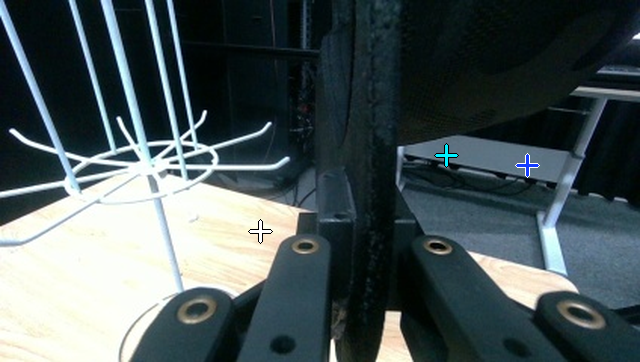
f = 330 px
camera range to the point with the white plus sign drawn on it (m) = 0.51
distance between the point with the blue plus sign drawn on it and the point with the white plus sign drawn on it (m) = 1.51
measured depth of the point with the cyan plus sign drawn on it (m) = 1.74
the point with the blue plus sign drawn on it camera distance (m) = 1.55
